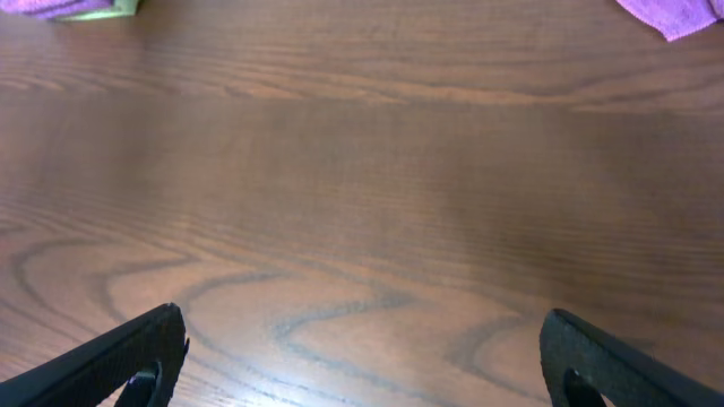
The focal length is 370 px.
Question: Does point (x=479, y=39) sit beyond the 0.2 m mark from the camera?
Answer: Yes.

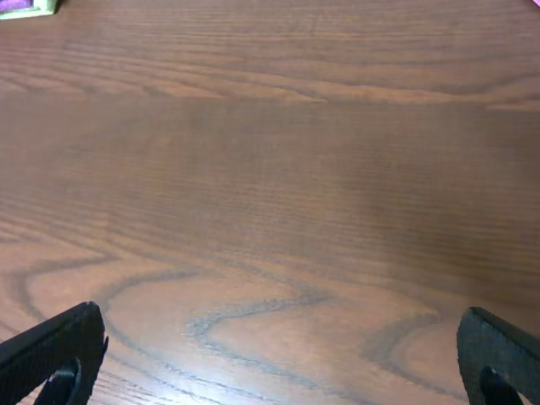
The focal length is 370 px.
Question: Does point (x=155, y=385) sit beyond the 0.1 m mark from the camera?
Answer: Yes.

